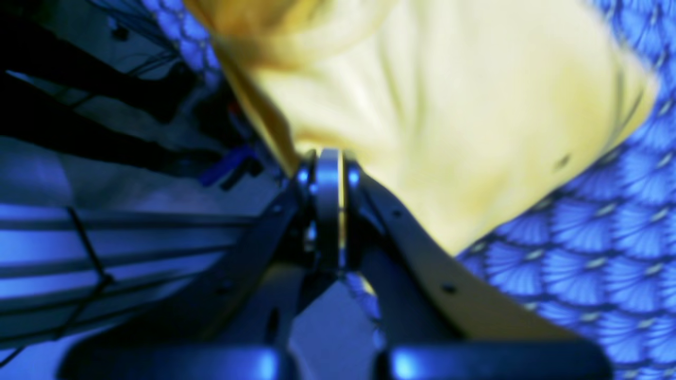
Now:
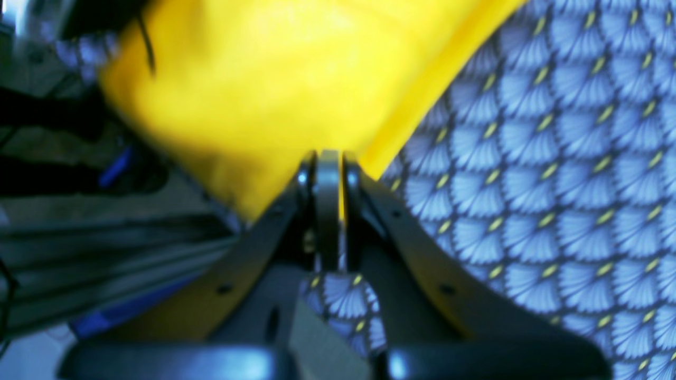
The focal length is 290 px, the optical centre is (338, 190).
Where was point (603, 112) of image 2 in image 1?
out of view
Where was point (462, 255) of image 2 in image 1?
[612, 349]
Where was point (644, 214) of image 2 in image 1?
out of view
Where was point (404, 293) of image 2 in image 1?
on the gripper
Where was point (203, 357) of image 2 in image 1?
on the gripper
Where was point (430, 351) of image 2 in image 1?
on the gripper
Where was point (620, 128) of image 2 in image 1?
out of view
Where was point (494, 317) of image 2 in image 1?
on the gripper
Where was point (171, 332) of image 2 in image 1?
on the gripper
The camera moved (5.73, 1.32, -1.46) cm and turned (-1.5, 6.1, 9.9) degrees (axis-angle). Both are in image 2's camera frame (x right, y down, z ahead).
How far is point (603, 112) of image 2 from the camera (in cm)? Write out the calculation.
Same point in image 1: out of view, so can't triangulate
Estimated depth ~ 15.9 cm
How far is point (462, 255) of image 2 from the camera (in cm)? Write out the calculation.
Same point in image 1: (612, 349)
Lens distortion: small
Corrected for the turn = (612, 349) rotated by (1.5, -6.1, -9.9) degrees = (576, 284)
Shift in x = 576 - 462 = 114 px
Pixels from centre = 576 - 338 = 238 px
Depth = (focal length * move right - pixels from centre * move ahead) / shift = (290 * 5.73 - 238 * (-1.46)) / 114 = (1661.7 - (-347.48)) / 114 = 2009.18 / 114 = 17.6 cm
